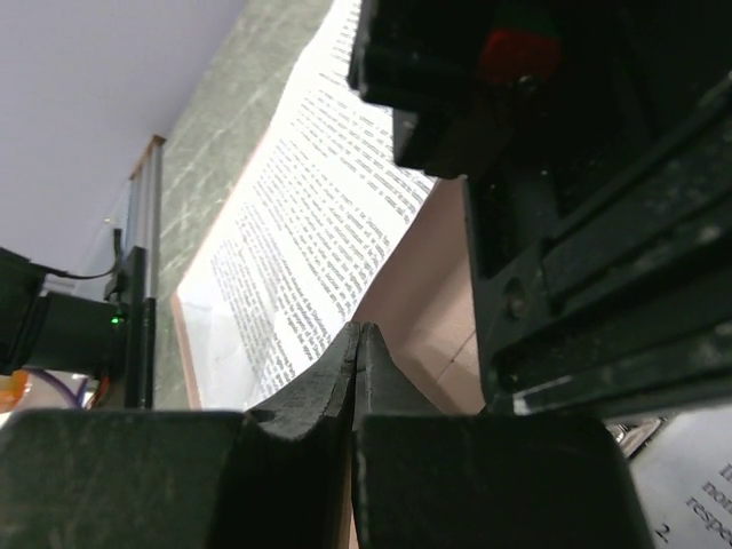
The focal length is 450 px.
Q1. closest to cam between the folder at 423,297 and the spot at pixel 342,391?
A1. The spot at pixel 342,391.

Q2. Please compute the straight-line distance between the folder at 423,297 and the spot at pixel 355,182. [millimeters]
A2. 75 mm.

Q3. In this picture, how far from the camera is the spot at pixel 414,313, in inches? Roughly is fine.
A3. 6 in.

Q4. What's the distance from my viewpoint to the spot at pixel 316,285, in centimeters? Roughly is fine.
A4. 20 cm.

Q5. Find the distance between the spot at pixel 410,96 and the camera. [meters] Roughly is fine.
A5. 0.04 m.

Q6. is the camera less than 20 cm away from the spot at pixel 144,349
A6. No.

